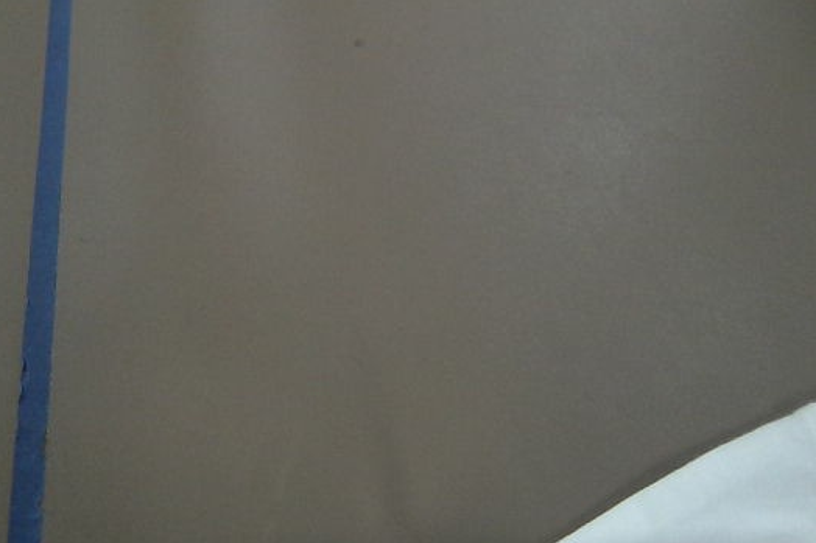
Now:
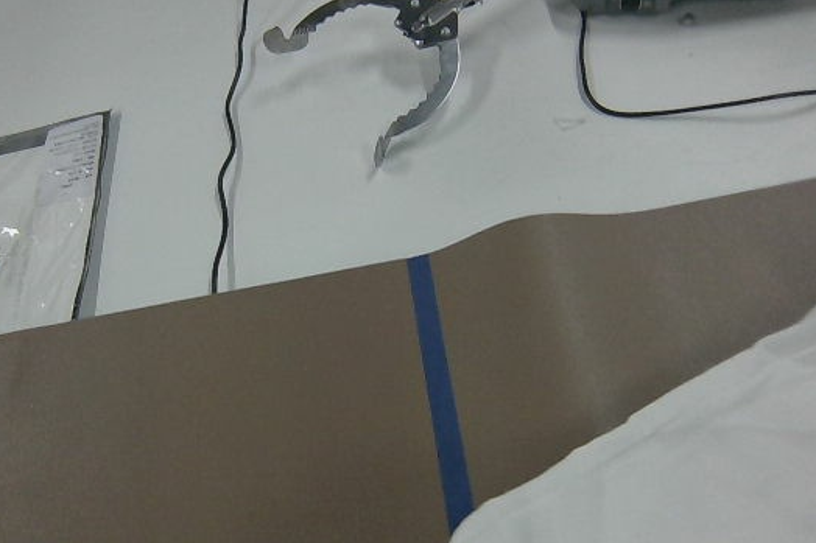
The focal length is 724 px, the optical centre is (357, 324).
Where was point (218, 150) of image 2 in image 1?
out of view
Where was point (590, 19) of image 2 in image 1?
out of view
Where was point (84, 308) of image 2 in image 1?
out of view
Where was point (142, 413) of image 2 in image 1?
out of view
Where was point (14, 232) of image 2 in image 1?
out of view
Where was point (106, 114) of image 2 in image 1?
out of view
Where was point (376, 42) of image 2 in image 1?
out of view
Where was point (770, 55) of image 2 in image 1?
out of view
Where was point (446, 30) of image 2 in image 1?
out of view
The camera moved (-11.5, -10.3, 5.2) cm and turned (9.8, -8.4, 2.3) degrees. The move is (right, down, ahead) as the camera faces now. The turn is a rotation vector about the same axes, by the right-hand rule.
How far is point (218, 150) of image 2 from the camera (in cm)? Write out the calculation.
Match in image 1: out of view, so can't triangulate
Depth by eye ≈ 55.6 cm
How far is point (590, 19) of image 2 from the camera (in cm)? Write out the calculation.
Match in image 1: out of view, so can't triangulate
Depth by eye ≈ 55.6 cm
